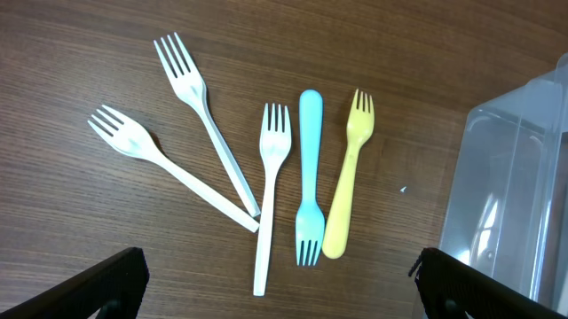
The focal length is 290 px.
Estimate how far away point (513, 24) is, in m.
0.326
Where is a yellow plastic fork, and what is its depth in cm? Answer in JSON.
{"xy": [361, 114], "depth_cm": 26.7}
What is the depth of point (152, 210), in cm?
23.8
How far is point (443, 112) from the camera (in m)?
0.295
